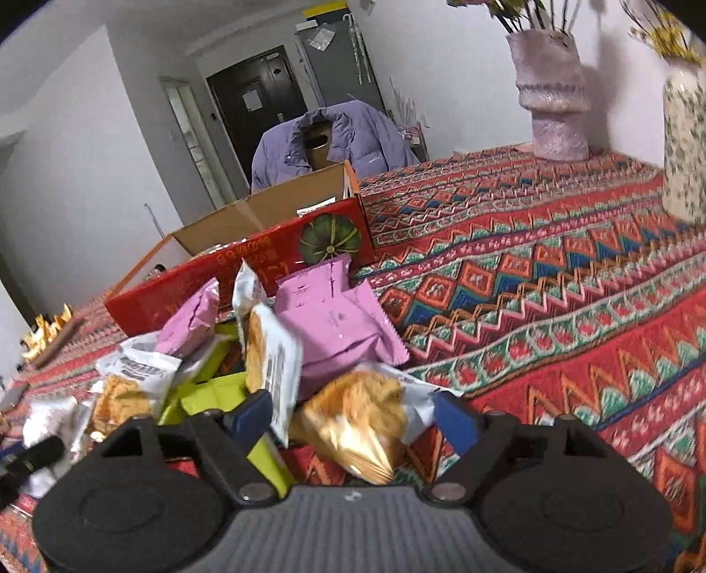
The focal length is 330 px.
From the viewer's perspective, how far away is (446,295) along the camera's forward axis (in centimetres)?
23.5

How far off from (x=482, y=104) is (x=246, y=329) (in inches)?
42.72

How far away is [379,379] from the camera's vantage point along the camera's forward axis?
14.3 centimetres

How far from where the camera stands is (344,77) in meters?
2.25

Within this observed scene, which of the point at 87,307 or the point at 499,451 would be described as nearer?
the point at 499,451

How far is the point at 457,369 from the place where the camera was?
182 mm

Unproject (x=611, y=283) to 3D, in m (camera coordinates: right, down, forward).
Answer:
(0.190, -0.026, 0.188)

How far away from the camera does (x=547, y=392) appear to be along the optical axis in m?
0.15

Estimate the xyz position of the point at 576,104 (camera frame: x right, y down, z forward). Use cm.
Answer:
(34.3, -33.3, 33.9)

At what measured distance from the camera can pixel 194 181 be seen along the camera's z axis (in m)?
2.82

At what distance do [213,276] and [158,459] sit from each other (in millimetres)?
268

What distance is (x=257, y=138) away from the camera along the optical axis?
3.93m

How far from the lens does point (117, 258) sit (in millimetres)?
2517

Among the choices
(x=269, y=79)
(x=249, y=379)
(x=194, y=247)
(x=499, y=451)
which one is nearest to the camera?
(x=499, y=451)

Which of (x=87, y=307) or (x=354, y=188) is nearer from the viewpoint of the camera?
(x=354, y=188)

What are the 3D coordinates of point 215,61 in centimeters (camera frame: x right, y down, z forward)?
(-190.3, -351.5, 312.5)

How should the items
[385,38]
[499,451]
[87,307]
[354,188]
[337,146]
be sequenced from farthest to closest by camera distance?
[385,38] → [337,146] → [87,307] → [354,188] → [499,451]

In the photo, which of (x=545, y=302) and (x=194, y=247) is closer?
(x=545, y=302)

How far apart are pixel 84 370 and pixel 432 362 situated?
46.5 centimetres

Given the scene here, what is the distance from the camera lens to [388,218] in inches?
15.51

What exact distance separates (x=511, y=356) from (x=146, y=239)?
312.9 centimetres

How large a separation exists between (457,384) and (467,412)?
0.239 feet

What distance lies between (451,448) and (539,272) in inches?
6.24
